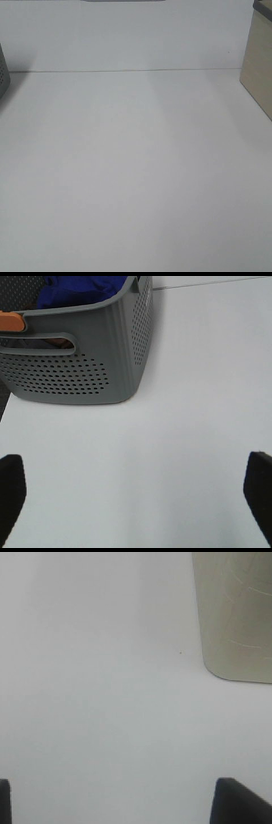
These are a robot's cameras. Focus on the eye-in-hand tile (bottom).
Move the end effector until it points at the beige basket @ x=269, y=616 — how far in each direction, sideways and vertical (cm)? 14.8 cm to the right and 3.6 cm up, then it's aligned.
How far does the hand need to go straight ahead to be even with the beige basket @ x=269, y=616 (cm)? Roughly 23.2 cm ahead of the tips.
